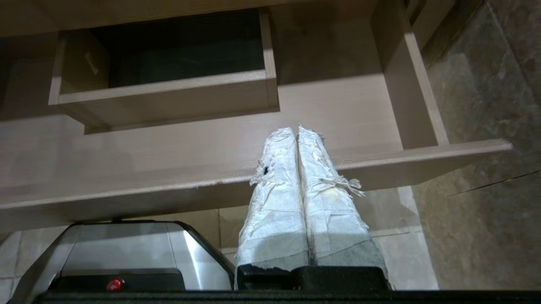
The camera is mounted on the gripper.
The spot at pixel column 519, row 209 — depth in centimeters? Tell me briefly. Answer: The depth is 44.6 centimeters.
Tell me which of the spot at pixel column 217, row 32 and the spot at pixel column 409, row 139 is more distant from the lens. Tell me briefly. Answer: That would be the spot at pixel column 217, row 32.
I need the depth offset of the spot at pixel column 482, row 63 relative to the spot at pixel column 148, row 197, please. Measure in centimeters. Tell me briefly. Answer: The spot at pixel column 482, row 63 sits 8.7 centimeters further back.
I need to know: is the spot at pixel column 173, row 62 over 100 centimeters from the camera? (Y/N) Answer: N
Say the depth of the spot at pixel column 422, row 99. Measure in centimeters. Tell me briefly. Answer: Around 47.6 centimeters.
